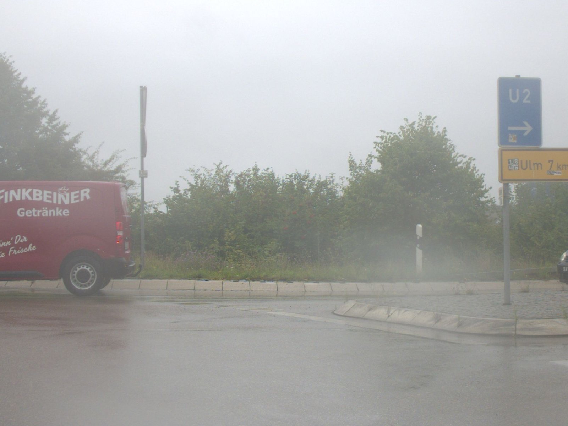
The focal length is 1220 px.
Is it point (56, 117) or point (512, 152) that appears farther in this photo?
point (56, 117)

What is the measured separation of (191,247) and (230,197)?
1852 mm

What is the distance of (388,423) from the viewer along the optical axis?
27.1 ft

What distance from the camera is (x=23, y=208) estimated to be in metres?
20.0

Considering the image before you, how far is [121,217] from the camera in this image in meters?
20.0

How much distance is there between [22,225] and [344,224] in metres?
19.6

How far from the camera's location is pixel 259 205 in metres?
37.1

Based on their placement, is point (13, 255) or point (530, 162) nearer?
point (530, 162)

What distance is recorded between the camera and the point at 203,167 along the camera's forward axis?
1505 inches

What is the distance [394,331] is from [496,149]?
2708 millimetres

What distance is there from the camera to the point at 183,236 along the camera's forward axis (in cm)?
3112

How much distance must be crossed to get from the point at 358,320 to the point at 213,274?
7740mm

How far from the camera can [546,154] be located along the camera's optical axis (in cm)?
1581

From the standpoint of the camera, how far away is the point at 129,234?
65.8 feet

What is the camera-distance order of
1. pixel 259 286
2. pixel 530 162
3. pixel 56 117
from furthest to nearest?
1. pixel 56 117
2. pixel 259 286
3. pixel 530 162

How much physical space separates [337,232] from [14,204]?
16.2 metres

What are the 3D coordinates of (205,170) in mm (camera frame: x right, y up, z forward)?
(-2476, 1320, 38189)

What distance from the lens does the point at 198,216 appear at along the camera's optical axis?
31168mm

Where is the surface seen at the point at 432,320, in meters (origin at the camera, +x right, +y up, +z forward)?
(1.81, -1.29, 14.78)

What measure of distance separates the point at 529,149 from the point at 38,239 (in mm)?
8417

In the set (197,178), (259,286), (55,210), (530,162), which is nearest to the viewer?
(530,162)

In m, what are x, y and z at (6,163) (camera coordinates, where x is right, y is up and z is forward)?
(-6.70, 1.18, 29.35)
